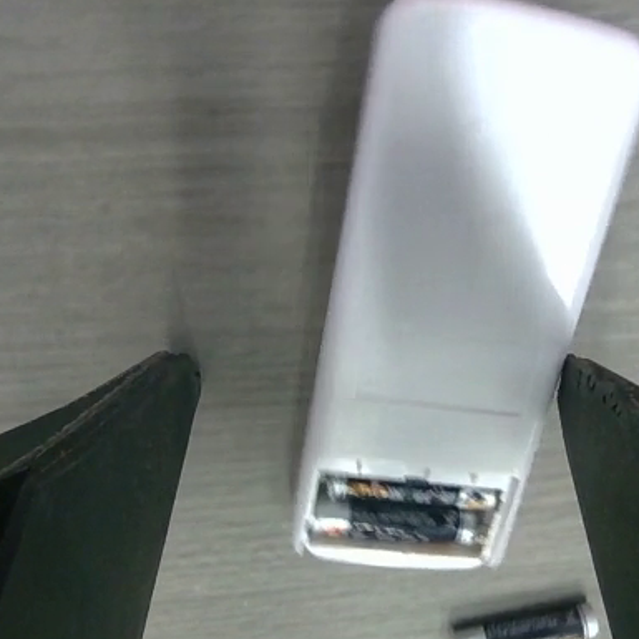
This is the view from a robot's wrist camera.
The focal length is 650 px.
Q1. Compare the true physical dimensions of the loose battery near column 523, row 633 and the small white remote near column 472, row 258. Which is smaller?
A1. loose battery

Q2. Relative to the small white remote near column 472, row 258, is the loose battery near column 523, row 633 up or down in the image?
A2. down

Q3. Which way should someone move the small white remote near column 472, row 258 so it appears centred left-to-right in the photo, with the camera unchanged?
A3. left

